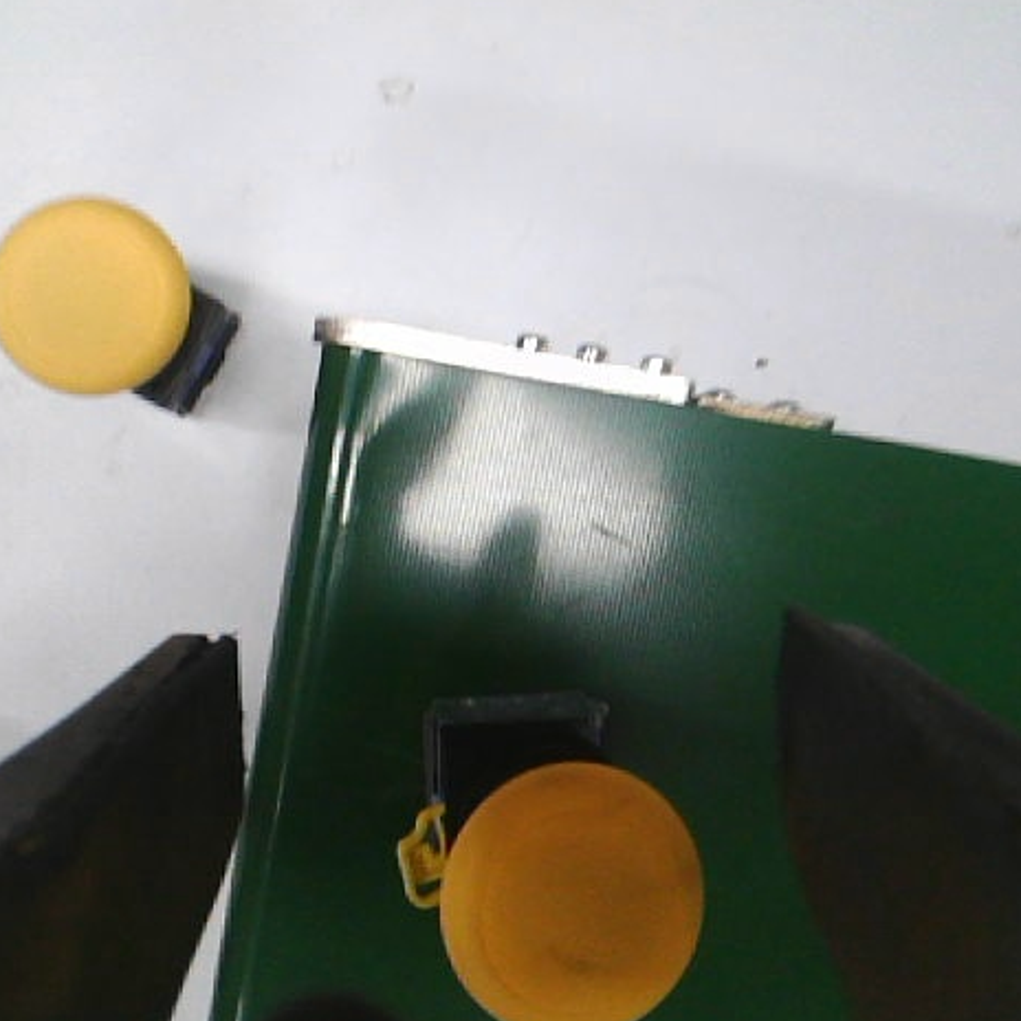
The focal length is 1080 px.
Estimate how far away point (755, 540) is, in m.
0.23
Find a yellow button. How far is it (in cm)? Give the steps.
Location: (89, 278)
Opposite edges: (89, 199), (89, 392)
Size in pixels = 392 − 199 = 193 px
Real size ≈ 3.8 cm
Depth = focal length × real size / size in pixels = 1080 × 3.8 / 193 = 21.3 cm
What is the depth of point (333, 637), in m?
0.22
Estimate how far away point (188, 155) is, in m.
0.29
